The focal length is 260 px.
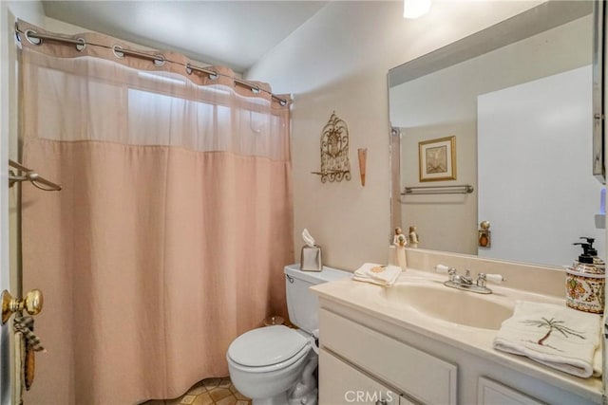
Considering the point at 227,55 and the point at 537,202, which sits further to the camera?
the point at 227,55

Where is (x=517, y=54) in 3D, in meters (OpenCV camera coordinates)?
(0.81, -0.57, 1.01)

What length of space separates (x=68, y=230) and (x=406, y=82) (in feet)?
6.16

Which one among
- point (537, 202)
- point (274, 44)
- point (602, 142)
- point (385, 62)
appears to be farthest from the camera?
point (274, 44)

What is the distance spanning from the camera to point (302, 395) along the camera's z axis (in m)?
1.42

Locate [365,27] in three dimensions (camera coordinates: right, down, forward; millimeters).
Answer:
(346, -993, 1497)

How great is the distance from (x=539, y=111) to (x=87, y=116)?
6.56ft

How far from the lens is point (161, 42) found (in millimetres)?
2062

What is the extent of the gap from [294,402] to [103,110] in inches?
72.8

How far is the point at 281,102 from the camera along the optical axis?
6.64 feet

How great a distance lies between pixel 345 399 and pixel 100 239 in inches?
54.4

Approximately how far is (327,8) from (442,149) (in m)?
1.21

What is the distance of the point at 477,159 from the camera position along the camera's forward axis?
1.13 metres

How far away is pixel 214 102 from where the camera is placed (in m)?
1.72

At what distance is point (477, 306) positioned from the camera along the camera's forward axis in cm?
98

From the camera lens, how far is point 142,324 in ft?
4.99

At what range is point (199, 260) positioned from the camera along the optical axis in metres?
1.65

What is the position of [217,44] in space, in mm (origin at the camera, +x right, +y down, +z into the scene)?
(-681, -1243, 2074)

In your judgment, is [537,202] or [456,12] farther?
[456,12]

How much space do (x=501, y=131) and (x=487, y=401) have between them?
93 centimetres

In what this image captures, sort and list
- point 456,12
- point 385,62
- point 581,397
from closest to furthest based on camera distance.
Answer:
point 581,397 → point 456,12 → point 385,62

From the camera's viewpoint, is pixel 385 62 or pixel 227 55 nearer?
pixel 385 62

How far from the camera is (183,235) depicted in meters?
1.60
